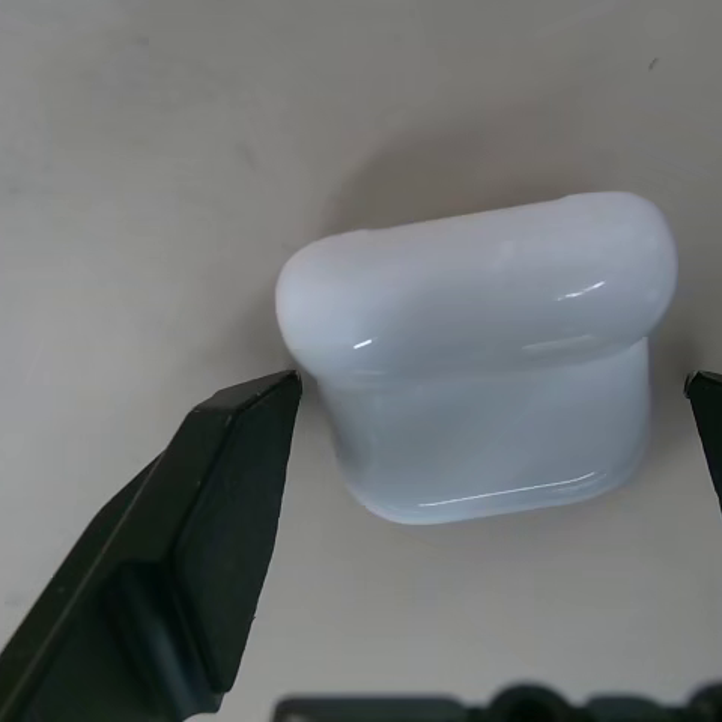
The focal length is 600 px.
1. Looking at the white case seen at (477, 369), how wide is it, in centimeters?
4.7 centimeters
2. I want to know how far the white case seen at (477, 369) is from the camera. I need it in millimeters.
80 millimeters
